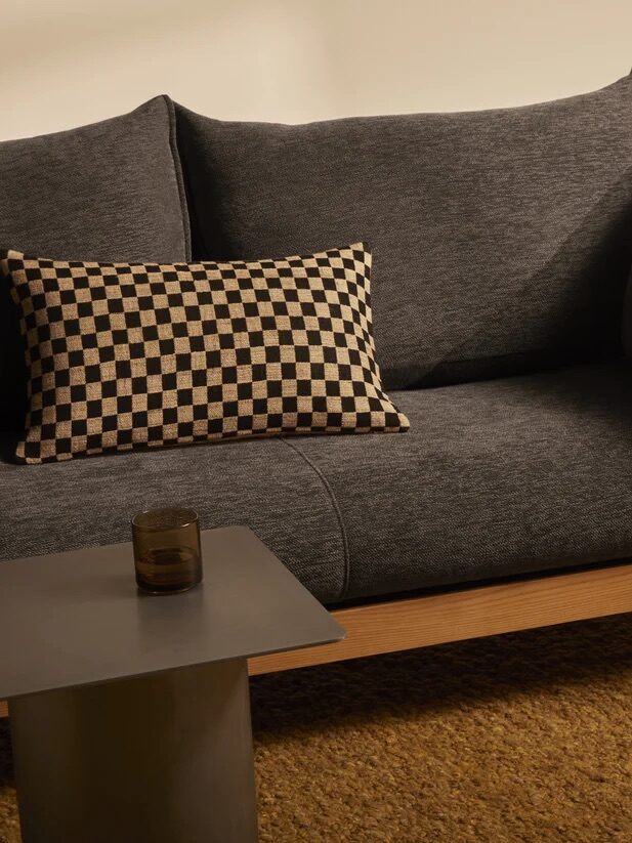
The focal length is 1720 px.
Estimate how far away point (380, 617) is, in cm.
237.4
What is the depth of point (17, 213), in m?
2.74
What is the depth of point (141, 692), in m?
1.81
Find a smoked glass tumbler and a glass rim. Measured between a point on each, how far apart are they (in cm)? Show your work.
Smoked glass tumbler: pixel (167, 550), depth ≈ 187.7 cm
Glass rim: pixel (165, 511), depth ≈ 191.8 cm
Gap across the image ≈ 4.1 cm
Depth gap = 191.8 - 187.7 = 4.1 cm
Total distance = √(gap across the image² + depth gap²) = √(4.1² + 4.1²) = 5.8 cm
